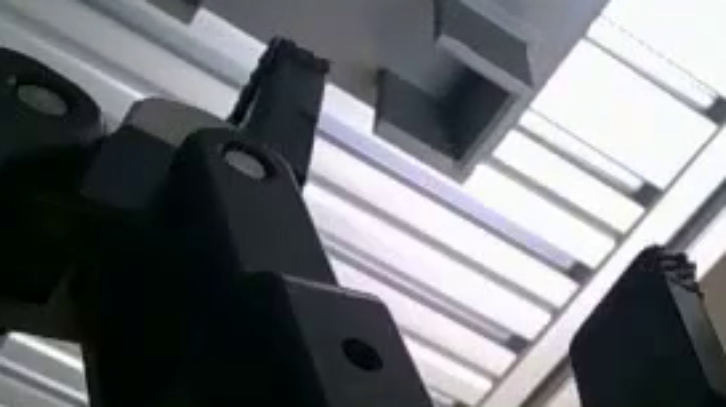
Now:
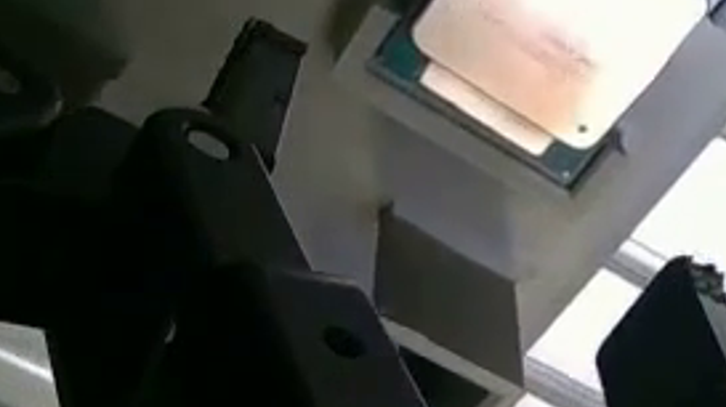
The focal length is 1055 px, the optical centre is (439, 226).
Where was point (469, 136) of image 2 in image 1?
out of view
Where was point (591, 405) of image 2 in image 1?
[576, 150]
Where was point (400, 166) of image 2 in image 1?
out of view
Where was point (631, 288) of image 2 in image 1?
[604, 56]
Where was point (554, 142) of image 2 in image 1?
out of view
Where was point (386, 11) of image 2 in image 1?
out of view
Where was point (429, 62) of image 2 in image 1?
out of view
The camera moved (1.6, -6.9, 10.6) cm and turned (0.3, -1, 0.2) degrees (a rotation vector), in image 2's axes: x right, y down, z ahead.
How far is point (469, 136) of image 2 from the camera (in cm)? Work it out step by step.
Match in image 1: out of view, so can't triangulate
Depth ≈ 20.1 cm
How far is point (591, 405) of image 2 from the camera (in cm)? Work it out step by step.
Match in image 1: (576, 150)
Lens distortion: small
With the camera's turn undone = (576, 150) rotated by (-0.3, 1, -0.2) degrees = (594, 155)
Disparity in y = 155 - 405 = -250 px
Pixels from centre = 155 - 226 = -71 px
Depth = (focal length * move down - pixels from centre * move ahead) / disparity = (1055 * (-6.9) - (-71) * 10.6) / (-250) = (-7279.5 - (-752.6)) / (-250) = -6526.9 / (-250) = 26.1 cm
